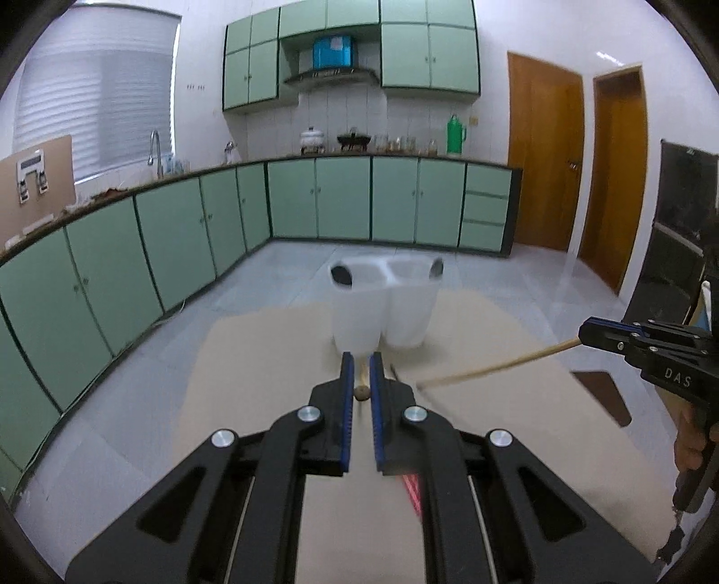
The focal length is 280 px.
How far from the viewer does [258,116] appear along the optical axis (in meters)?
2.403

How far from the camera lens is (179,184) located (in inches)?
48.76

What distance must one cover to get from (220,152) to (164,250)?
59.64 inches

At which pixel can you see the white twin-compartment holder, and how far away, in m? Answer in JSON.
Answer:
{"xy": [382, 310], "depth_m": 0.361}

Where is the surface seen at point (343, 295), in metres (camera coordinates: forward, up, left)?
(0.336, -0.001, 0.023)

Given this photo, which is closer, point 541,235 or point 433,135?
point 433,135

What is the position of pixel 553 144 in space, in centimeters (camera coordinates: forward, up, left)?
(196.9, 150.2, -191.9)

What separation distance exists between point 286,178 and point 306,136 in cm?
44.0

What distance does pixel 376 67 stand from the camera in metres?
1.977

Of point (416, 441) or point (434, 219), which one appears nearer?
point (416, 441)

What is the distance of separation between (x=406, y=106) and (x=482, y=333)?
8.257ft

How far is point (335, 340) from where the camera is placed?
0.424 m

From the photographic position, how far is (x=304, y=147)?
2206 millimetres

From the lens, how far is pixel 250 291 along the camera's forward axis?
1633 mm

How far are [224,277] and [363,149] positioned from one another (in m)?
1.574

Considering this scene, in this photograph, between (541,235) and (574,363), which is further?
(541,235)

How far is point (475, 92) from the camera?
1595 millimetres

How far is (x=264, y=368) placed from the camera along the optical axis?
37.4 centimetres

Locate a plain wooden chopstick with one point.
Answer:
[361,393]
